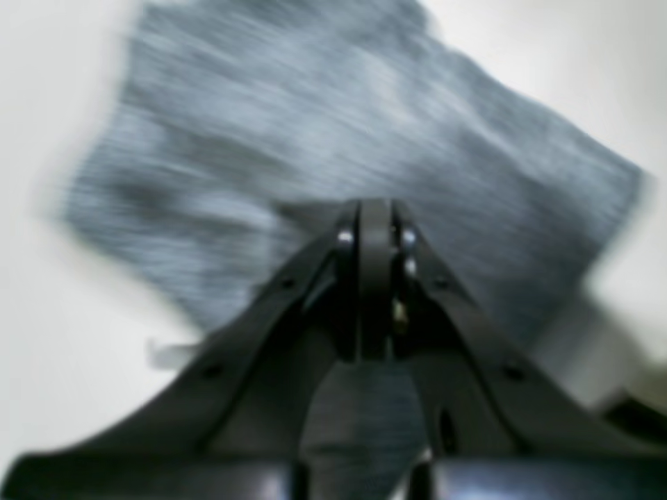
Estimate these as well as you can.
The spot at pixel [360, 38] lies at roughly 18.4 centimeters from the camera.
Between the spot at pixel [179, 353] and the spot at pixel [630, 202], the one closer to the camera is the spot at pixel [630, 202].
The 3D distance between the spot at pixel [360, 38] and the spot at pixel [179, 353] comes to 17.8 centimeters.
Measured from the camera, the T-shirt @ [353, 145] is 18.5 centimeters away.
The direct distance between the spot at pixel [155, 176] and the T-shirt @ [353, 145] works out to 10.0 centimeters.
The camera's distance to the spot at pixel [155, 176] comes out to 19.8 centimeters.
